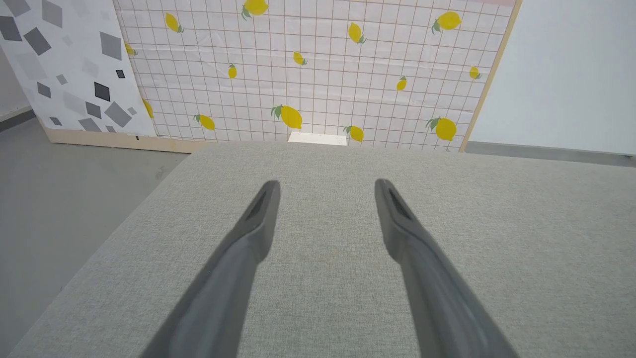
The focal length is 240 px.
Relative to the camera, the point at (54, 271) sits at a depth of 0.590 m.
Relative to the camera, the point at (111, 46) sits at a depth of 0.789 m.
Relative to the camera, the point at (58, 134) sits at a depth of 1.004 m.
